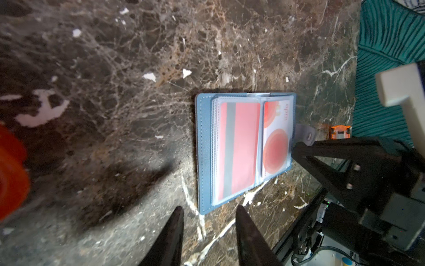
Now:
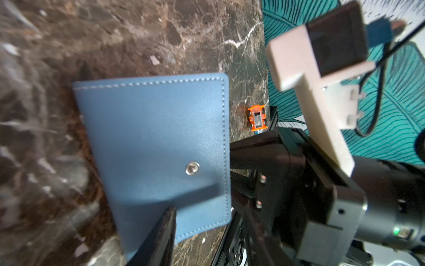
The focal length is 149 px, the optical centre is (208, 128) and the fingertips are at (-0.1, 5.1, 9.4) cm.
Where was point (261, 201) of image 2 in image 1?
[352, 184]
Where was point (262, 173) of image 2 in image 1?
[356, 163]
